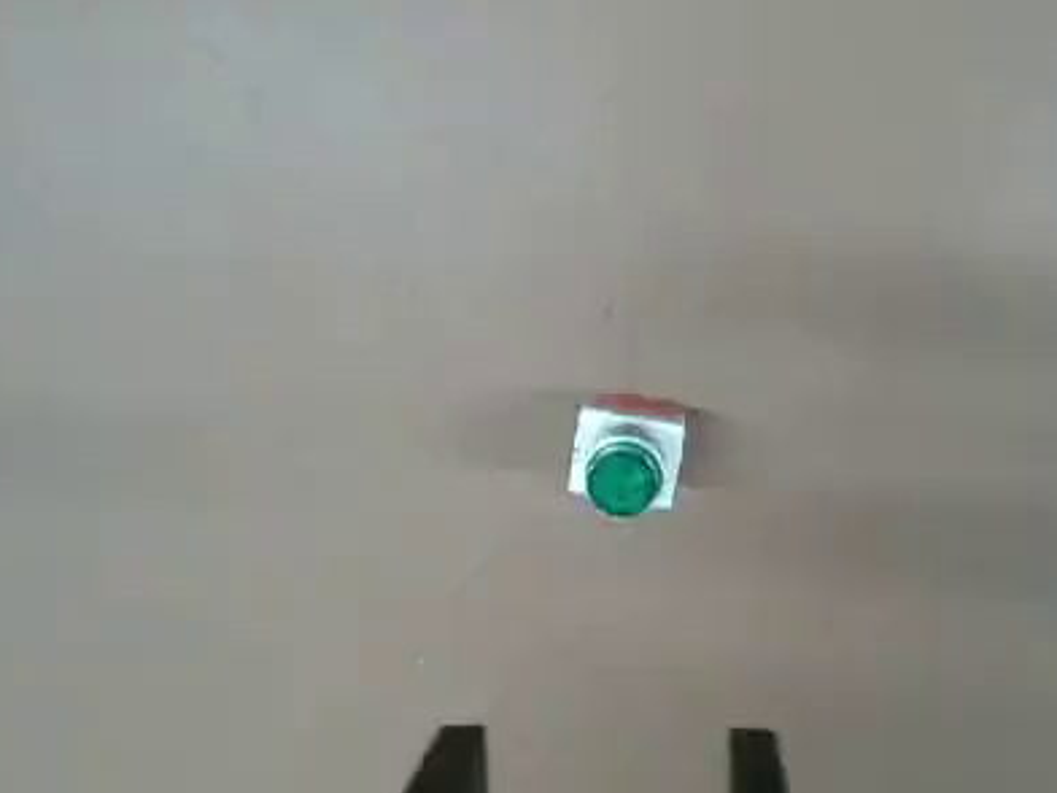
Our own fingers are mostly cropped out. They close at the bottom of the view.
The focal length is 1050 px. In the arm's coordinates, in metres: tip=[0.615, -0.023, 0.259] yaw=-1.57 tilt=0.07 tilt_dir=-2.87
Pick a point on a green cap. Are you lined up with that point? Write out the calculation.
Green cap: at (626, 473)
Where the gripper would land: (637, 489)
Offset right in the picture ≈ -0.004 m
Offset up in the picture ≈ 0.005 m
Picture right, in the arm's axes = (cos(yaw), sin(yaw)) = (cos(-1.57), sin(-1.57)) = (0.001, -1.000)
Picture up, in the arm's axes = (-sin(yaw), cos(yaw)) = (1.000, 0.001)
Move = offset right × picture right + offset up × picture up = -0.004 × (0.001, -1.000) + 0.005 × (1.000, 0.001) = (0.005, 0.004) m
Goal = tip + move = (0.615, -0.023) + (0.005, 0.004) = (0.620, -0.019) m
Distance to move = √(0.005² + 0.004²) = 0.006 m
Lined up (within 0.02 m)? 0.006 < 0.02, so yes
